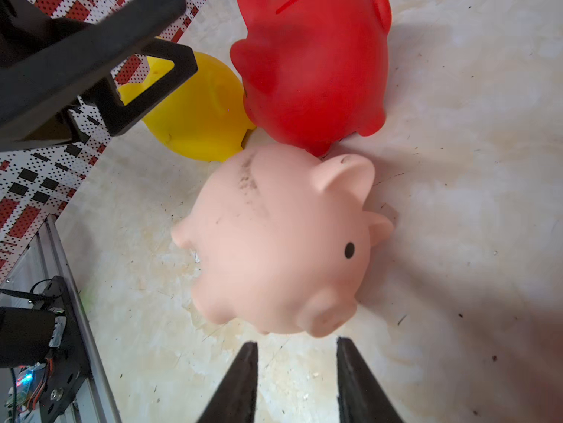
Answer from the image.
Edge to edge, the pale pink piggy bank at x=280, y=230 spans eleven centimetres.
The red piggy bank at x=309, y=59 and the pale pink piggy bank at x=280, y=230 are eleven centimetres apart.
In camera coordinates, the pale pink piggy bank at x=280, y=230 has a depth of eleven centimetres.
